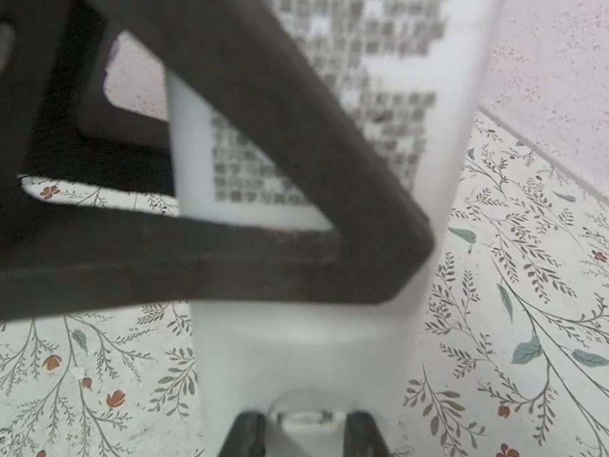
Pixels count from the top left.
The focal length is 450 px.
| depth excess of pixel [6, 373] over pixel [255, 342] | 237 mm |
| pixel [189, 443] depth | 306 mm |
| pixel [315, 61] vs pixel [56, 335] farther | pixel [56, 335] |
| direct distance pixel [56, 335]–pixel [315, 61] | 358 mm |
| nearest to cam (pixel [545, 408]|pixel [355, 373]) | pixel [355, 373] |
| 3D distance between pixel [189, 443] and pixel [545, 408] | 262 mm |
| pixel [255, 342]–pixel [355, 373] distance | 21 mm |
